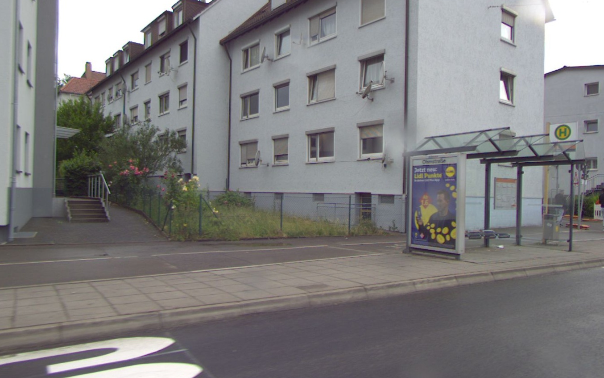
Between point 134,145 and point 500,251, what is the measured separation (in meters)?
18.8

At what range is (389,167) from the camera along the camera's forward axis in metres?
17.0

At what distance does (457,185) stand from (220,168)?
60.8 feet

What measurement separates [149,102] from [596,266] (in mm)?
27908

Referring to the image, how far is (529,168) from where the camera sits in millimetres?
22136

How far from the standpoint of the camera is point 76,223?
13.6 metres

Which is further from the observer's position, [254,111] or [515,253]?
[254,111]

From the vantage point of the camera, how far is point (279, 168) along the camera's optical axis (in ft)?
72.7

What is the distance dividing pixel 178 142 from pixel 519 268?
19530mm

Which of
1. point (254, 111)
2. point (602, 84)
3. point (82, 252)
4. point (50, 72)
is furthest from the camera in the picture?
point (602, 84)

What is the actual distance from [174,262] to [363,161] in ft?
36.6

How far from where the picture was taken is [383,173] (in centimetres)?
1716

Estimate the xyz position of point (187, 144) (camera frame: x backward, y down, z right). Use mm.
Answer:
(-25753, -2557, -6883)

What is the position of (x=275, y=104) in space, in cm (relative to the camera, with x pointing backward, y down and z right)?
(-2262, -417, -137)

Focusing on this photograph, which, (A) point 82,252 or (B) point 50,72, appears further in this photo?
(B) point 50,72

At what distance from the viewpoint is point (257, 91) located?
78.1ft

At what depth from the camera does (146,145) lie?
2238 centimetres

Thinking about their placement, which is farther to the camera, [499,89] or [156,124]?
[156,124]

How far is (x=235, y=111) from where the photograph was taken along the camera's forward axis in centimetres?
2542

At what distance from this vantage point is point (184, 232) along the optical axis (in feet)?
41.3

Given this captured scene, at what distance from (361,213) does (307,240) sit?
21.9 feet

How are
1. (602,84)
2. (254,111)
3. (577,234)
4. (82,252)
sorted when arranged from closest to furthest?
(82,252), (577,234), (254,111), (602,84)

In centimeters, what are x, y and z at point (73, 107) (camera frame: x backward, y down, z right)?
(-3174, -587, -1727)
